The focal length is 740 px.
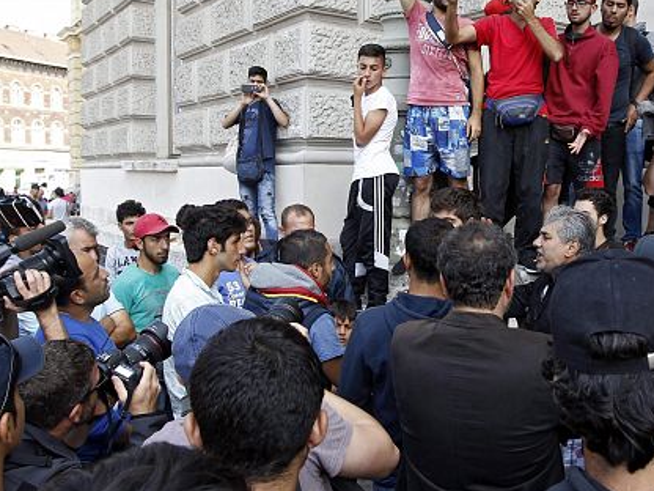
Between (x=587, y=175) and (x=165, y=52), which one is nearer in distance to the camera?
(x=587, y=175)

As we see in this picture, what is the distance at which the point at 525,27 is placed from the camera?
16.2ft

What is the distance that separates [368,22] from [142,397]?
5.35 metres

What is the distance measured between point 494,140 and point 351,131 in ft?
7.19

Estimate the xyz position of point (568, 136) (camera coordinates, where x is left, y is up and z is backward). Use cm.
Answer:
(-166, 76, -492)

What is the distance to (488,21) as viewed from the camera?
16.7 feet

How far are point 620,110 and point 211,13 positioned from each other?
543 cm

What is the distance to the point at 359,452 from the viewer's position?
193cm

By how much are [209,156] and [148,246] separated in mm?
4399

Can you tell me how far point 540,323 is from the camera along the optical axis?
2.94m

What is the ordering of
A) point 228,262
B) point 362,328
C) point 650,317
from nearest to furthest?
1. point 650,317
2. point 362,328
3. point 228,262

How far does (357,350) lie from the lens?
267 centimetres

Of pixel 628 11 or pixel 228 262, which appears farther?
pixel 628 11

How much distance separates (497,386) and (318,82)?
522 cm

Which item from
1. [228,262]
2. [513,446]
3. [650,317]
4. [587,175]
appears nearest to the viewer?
[650,317]

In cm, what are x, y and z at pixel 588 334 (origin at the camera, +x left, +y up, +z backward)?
(-48, -16, -130)

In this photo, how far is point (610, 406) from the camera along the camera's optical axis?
4.04 feet

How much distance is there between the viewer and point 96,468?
1120 millimetres

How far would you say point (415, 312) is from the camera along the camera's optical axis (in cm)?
263

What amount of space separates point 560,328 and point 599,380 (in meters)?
0.13

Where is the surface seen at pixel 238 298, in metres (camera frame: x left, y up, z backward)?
(0.44, -0.27, -3.85)

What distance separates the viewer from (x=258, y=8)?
303 inches

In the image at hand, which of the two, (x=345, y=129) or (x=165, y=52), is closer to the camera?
(x=345, y=129)
